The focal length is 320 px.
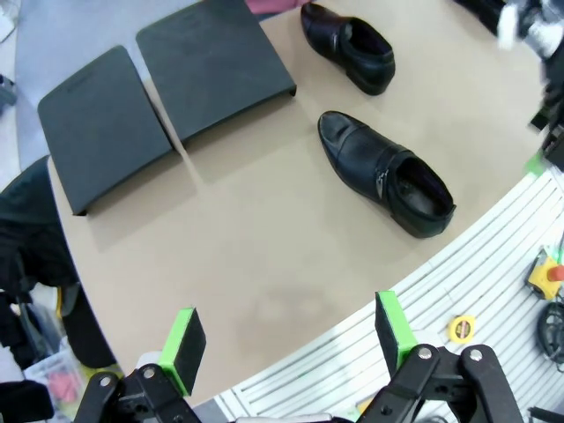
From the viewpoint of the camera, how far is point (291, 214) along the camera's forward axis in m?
0.515

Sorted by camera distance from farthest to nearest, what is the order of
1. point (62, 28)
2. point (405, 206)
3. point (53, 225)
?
point (62, 28) > point (53, 225) > point (405, 206)

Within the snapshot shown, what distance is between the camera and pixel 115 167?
1.545ft

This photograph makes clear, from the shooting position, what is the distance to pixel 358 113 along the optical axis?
1.816 feet

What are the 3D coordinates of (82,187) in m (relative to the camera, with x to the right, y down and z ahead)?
(-0.339, -0.051, 0.465)

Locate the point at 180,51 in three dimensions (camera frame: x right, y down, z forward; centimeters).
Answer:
(-17.9, -28.8, 48.5)

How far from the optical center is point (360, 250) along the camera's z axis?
0.498m

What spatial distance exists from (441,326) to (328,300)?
11.95 inches

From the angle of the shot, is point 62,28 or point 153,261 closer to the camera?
point 153,261

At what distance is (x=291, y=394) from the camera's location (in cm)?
57.7

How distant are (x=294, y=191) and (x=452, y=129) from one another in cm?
33.2

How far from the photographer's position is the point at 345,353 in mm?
593

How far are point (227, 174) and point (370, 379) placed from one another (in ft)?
1.596

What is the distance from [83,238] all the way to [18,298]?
588 millimetres

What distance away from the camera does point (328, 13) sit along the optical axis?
1.832 ft

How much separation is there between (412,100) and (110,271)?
0.645 m

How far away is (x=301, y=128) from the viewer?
1.803ft

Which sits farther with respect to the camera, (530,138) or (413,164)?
(530,138)

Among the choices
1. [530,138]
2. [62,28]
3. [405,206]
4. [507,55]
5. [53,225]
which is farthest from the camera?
[62,28]

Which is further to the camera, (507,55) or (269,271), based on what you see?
(507,55)

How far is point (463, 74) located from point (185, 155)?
60.4 cm

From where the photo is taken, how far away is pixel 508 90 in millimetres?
563

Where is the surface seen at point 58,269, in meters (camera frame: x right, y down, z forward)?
(-0.743, 0.171, 0.866)
